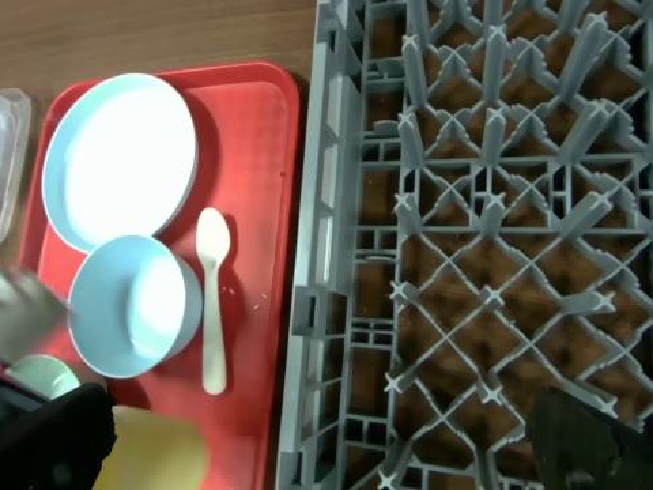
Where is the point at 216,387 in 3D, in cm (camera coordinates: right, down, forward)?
(-9.2, 11.9, 36.8)

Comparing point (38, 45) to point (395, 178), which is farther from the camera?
point (38, 45)

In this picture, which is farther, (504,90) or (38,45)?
(38,45)

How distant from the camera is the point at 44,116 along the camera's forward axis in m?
0.494

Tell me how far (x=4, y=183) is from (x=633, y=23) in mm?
614

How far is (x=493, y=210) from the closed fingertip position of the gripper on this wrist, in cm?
20.7

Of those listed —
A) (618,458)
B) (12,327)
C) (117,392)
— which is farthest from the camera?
(117,392)

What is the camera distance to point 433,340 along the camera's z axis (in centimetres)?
32.4

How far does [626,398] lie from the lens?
0.284 meters

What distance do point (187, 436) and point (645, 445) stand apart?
0.295 metres

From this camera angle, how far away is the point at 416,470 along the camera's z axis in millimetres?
312

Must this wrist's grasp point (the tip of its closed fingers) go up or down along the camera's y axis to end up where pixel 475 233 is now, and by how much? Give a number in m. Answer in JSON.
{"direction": "up", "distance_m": 0.043}

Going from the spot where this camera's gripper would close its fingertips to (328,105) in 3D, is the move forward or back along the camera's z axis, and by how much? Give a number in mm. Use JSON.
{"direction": "forward", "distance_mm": 196}

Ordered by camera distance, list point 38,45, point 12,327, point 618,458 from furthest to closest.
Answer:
point 38,45, point 12,327, point 618,458

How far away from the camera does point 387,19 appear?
14.92 inches

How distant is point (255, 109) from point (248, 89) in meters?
0.024

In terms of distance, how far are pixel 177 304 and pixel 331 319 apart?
0.513ft

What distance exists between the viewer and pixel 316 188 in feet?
0.903

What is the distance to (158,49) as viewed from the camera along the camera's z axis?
0.460 m

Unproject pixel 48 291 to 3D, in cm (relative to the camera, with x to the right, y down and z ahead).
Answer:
(-15.4, 2.6, 24.0)

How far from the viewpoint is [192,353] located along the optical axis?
1.263 ft

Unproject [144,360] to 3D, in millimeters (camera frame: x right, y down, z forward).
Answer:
(-160, 102, 386)

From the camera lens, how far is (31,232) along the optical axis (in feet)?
1.506

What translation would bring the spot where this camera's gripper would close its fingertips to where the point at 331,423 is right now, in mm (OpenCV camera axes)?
(5, 93, 219)

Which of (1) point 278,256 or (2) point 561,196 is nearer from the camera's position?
(2) point 561,196

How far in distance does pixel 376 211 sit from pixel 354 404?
0.150m

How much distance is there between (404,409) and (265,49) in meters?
0.341
